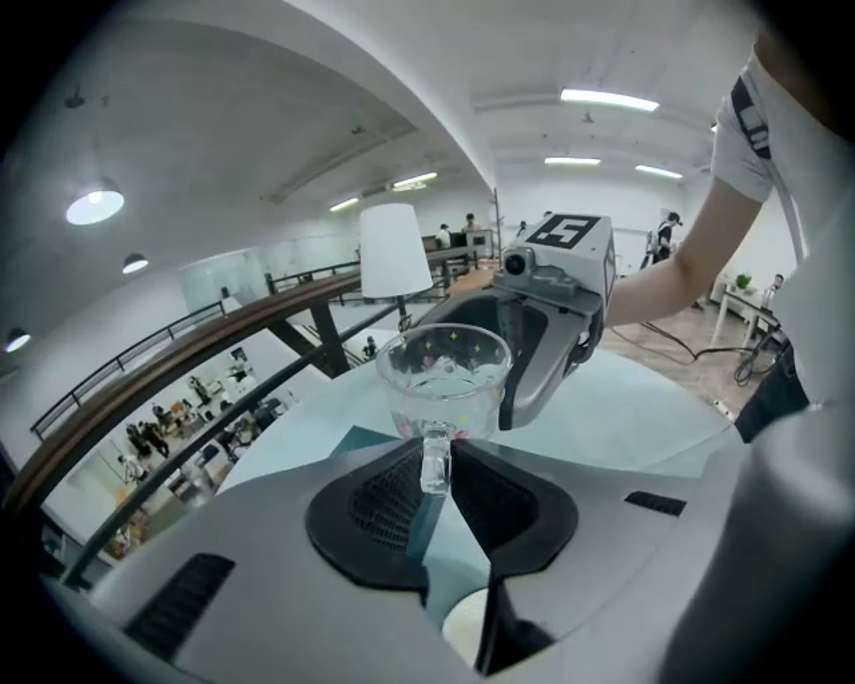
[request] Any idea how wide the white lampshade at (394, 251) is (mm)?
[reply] 125
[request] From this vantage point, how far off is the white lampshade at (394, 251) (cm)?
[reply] 36.3
